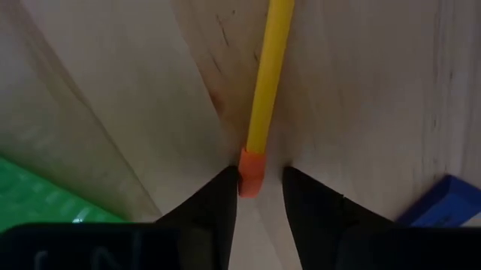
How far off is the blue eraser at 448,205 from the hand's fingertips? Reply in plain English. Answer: Measured at the fingertips, my distance to the blue eraser at 448,205 is 8.0 cm.
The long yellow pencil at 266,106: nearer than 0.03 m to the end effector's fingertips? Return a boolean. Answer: false
